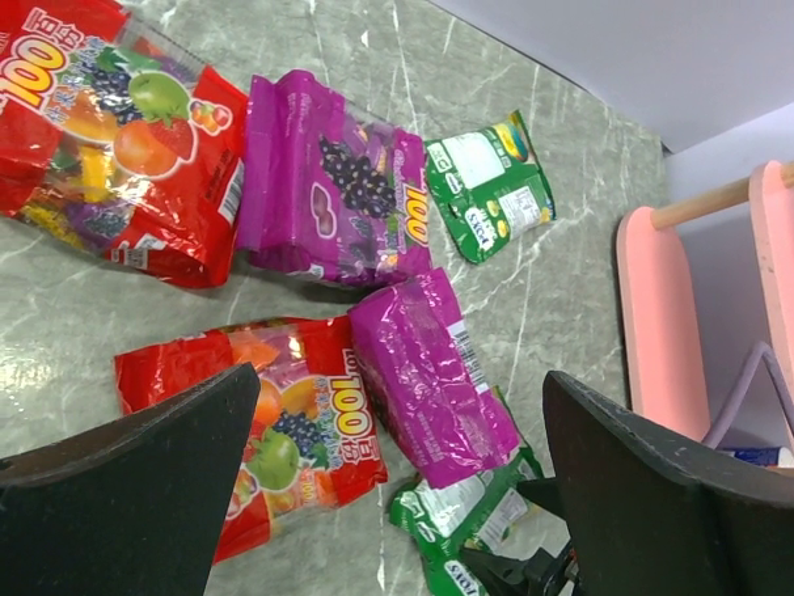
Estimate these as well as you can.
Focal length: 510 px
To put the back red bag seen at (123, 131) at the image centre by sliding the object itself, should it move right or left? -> right
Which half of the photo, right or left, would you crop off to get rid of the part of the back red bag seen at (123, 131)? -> left
